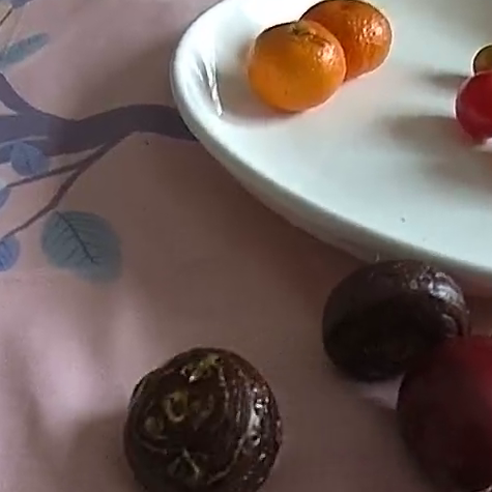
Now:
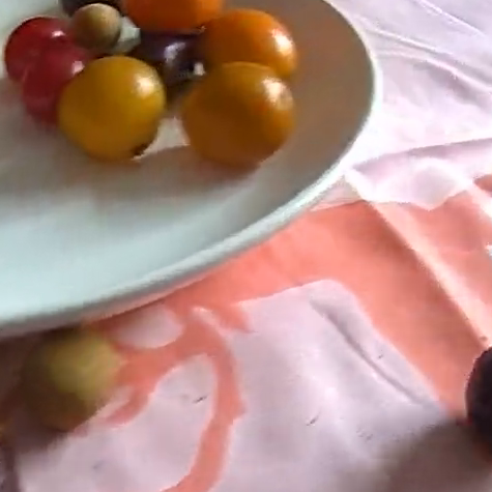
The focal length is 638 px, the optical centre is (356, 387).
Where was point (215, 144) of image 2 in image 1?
out of view
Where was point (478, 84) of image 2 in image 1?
out of view
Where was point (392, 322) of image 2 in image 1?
out of view
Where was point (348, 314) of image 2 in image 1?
out of view
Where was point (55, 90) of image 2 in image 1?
out of view
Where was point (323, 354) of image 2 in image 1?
out of view
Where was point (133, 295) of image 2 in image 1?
out of view
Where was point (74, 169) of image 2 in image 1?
out of view
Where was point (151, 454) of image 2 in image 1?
out of view
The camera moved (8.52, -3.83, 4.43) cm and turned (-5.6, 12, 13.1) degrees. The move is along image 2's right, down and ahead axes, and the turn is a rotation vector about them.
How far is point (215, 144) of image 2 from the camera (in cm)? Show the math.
In image 1: out of view, so can't triangulate
Estimated depth ≈ 19.2 cm
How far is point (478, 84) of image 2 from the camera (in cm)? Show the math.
In image 1: out of view, so can't triangulate
Estimated depth ≈ 27.7 cm
